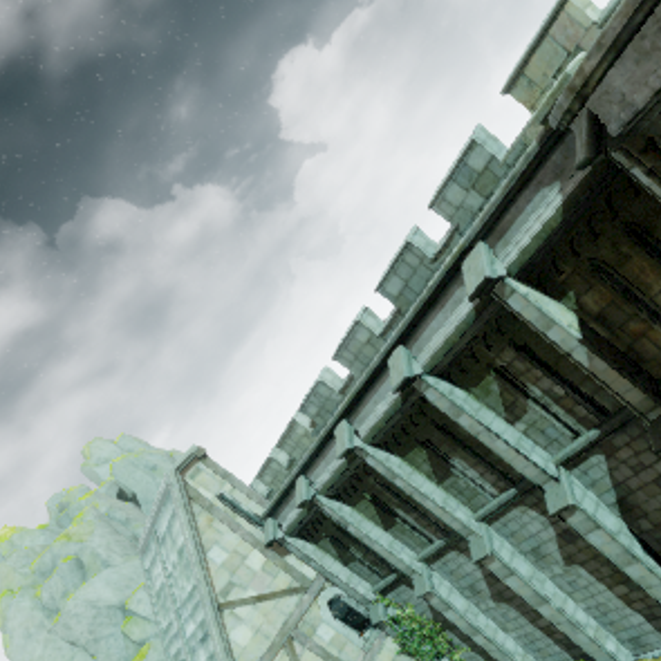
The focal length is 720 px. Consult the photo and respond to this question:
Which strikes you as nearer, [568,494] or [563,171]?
[563,171]

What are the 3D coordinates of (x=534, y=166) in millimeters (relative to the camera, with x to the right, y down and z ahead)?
(3287, -2600, 11206)

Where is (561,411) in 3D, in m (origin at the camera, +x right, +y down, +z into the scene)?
(4.84, 1.68, 14.25)

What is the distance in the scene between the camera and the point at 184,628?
26324 mm

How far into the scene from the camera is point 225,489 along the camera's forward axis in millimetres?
25353

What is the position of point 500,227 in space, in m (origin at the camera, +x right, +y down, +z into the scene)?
(3.03, -1.80, 12.36)

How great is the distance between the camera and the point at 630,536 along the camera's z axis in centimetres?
1464

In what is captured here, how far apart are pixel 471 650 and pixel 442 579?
3.53 metres

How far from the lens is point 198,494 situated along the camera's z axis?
24895 millimetres

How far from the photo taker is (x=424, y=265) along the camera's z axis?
18833 mm

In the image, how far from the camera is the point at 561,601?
17.4 m

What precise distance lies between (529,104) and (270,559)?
16.8m

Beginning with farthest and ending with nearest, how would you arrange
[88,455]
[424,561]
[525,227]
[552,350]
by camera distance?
[88,455] > [424,561] > [552,350] > [525,227]

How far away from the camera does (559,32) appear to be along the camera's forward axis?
44.1 ft

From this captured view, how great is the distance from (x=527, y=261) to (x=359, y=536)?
12019 mm

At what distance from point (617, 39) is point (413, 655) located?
21.9 m

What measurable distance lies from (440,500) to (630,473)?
5518 millimetres

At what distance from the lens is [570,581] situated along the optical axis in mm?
17156

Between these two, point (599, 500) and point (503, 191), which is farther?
point (599, 500)

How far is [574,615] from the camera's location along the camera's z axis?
17.3 metres

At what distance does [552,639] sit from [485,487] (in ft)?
19.1

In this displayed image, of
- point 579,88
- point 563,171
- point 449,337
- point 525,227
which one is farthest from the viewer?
point 449,337

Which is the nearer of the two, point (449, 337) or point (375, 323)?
point (449, 337)
